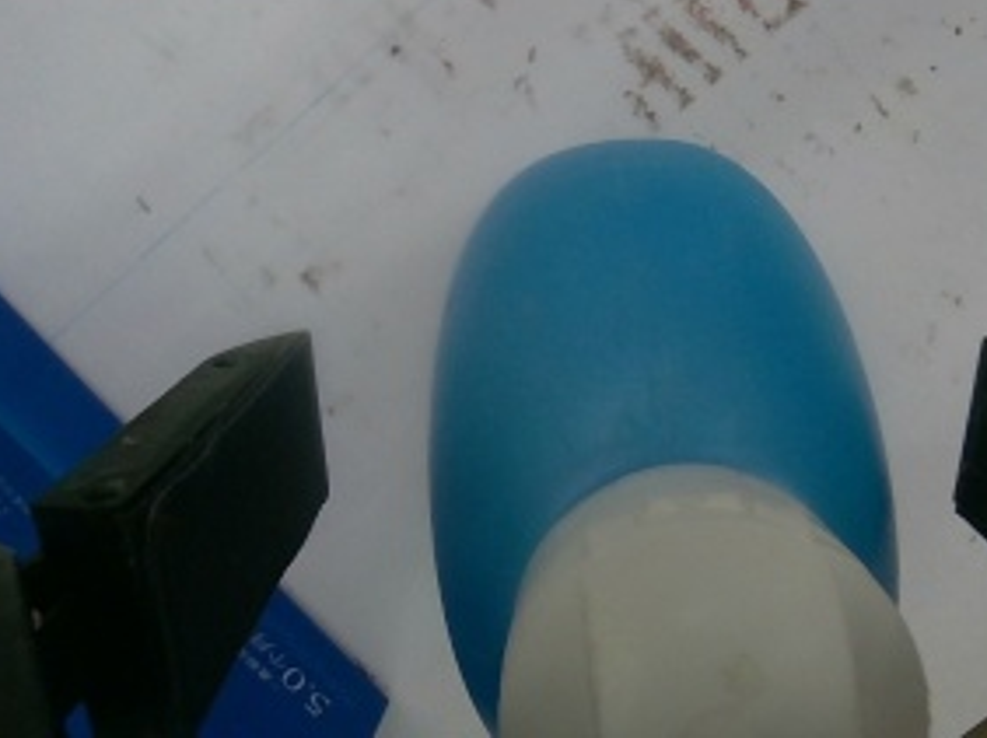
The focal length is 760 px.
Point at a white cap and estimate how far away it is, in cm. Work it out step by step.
Location: (708, 624)
Opposite edges: (519, 601), (890, 601)
Size in the image = 890 - 519 = 371 px
Physical size ≈ 2.4 cm
Depth = focal length × physical size / size in the image = 760 × 2.4 / 371 = 4.9 cm
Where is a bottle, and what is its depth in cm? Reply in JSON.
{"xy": [663, 512], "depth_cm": 6.0}
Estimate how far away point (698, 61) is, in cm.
23.4
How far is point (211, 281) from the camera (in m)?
0.24
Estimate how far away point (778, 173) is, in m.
0.24
